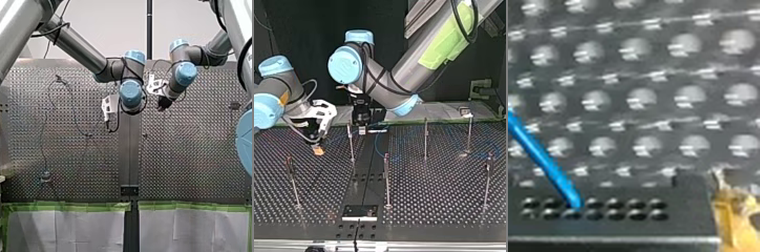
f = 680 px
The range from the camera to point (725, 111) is 26.7 centimetres.
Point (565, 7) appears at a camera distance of 27.6 centimetres.
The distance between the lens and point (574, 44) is 27.9 centimetres.
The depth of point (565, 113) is 29.0 centimetres.
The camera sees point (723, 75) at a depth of 26.4 centimetres.
